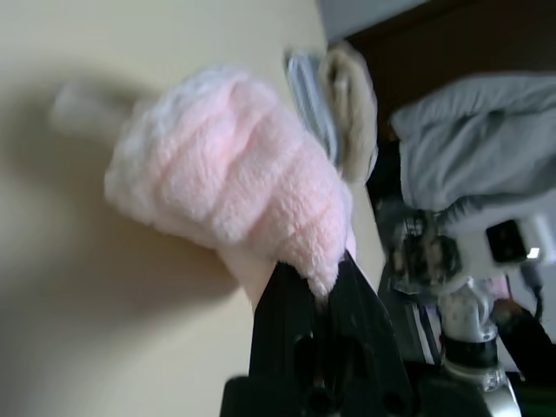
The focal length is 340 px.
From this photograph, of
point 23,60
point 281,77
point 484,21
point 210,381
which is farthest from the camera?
point 484,21

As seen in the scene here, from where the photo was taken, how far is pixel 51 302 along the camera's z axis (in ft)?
0.425

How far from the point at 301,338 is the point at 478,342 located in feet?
1.373

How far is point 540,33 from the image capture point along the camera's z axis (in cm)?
97.6

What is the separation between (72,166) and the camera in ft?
0.488

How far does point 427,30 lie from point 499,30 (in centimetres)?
20.2

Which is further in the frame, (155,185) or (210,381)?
(210,381)

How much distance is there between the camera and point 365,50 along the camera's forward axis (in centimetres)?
117.1

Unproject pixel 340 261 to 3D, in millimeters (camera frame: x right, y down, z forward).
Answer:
(18, 13, 97)

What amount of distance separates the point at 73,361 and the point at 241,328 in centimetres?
11.8

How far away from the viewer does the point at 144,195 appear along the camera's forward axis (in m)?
0.094

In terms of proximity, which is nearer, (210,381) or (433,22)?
(210,381)

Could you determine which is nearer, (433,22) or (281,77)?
(281,77)

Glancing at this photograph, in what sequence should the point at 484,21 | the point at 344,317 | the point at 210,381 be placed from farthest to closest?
1. the point at 484,21
2. the point at 210,381
3. the point at 344,317

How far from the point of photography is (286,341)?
0.071m

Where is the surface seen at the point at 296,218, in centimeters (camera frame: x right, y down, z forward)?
(0.5, 0.1, 9.2)

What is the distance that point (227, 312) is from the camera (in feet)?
0.728

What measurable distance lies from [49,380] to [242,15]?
36.5 cm

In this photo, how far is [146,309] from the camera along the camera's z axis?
0.165 meters

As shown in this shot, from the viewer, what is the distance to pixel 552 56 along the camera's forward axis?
974 mm

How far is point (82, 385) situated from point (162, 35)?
21.0 cm

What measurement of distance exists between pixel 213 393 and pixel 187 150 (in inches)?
6.28

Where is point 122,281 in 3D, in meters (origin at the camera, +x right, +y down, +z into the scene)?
(-0.071, 0.031, 0.157)
